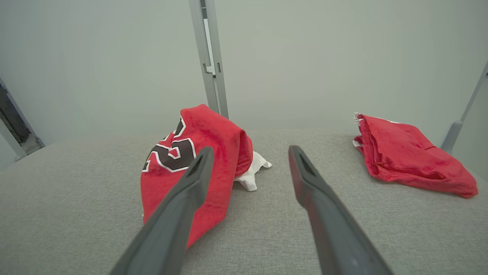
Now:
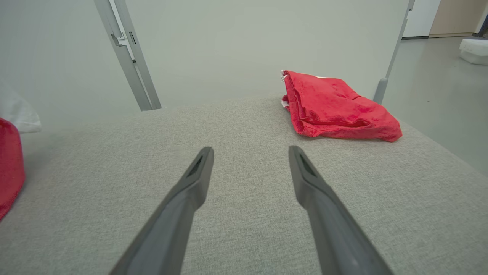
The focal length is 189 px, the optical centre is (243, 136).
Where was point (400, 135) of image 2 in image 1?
[476, 193]
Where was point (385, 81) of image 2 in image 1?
[459, 125]
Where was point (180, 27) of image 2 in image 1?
[258, 61]
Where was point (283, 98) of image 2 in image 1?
[355, 138]
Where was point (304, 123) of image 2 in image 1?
[379, 167]
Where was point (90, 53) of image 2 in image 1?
[183, 76]
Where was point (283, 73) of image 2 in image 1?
[358, 116]
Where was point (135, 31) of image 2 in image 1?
[221, 63]
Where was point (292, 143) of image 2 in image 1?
[365, 183]
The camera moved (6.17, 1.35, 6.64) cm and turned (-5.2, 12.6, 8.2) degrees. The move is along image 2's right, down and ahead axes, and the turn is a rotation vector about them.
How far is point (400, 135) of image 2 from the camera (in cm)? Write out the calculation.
In image 1: (476, 193)
Lens distortion: too large to triangulate
Estimated depth ≈ 26.7 cm
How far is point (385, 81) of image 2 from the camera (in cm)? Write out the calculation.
In image 1: (459, 125)
Lens distortion: too large to triangulate
Estimated depth ≈ 84.2 cm
